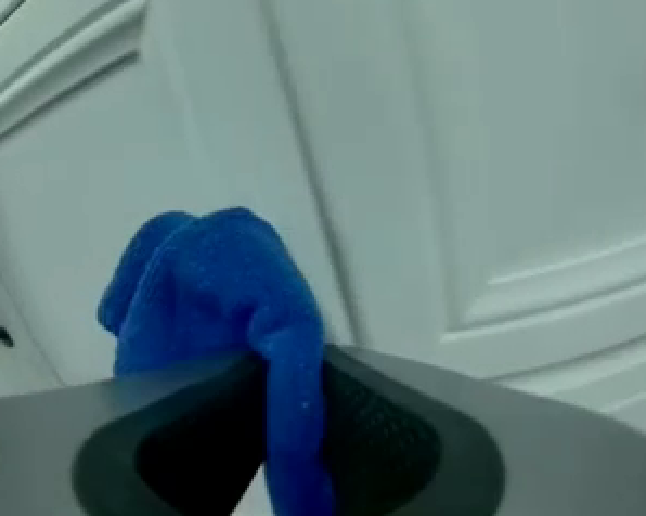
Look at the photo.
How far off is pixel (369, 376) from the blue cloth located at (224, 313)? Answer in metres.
0.048 metres
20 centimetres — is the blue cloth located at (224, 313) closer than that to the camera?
yes
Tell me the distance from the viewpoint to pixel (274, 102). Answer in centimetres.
9.6 centimetres
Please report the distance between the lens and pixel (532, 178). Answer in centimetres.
9.6 centimetres
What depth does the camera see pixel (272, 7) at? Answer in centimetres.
7.9 centimetres
